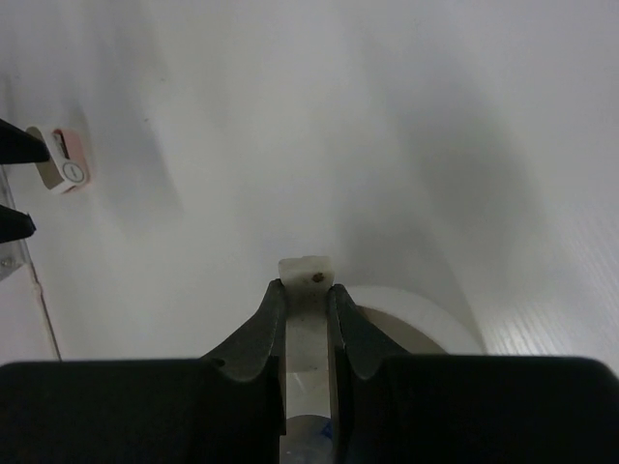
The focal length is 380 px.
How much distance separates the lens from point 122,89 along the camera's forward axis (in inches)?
14.02

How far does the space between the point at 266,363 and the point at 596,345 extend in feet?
0.730

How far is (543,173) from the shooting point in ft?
0.734

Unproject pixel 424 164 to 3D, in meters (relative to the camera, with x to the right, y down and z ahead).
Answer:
(0.071, -0.047, 0.250)

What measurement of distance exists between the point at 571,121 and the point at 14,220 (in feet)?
1.013

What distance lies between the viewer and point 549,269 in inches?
8.75

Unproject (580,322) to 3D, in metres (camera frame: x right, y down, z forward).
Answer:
(0.152, 0.049, 0.216)

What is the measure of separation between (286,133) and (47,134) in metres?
0.239

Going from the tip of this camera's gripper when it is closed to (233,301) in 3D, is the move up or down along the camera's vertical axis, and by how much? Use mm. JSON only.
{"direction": "down", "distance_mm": 30}

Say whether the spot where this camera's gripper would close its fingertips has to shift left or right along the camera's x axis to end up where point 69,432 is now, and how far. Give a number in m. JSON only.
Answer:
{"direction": "left", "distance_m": 0.017}

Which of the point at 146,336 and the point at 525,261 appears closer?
the point at 525,261

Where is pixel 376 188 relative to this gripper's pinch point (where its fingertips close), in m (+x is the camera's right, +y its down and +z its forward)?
(0.044, -0.055, 0.114)

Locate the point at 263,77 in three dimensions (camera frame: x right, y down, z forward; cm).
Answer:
(-4.2, -12.5, 29.7)

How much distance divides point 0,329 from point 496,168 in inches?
20.63

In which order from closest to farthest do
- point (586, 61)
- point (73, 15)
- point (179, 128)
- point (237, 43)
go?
point (586, 61) < point (237, 43) < point (179, 128) < point (73, 15)

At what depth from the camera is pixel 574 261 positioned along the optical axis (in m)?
0.218

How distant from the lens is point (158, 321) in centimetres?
33.9

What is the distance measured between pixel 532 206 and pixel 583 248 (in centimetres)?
3.6

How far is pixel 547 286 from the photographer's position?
0.731 feet

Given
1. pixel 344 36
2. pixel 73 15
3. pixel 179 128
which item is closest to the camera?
pixel 344 36

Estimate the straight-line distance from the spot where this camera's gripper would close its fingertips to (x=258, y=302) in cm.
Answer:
15.8

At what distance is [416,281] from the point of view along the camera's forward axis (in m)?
0.252

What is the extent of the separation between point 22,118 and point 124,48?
161 mm

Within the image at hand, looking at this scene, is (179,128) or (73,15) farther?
(73,15)

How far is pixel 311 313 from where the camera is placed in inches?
5.96

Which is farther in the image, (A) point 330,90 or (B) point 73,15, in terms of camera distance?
(B) point 73,15

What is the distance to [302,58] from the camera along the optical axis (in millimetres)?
285
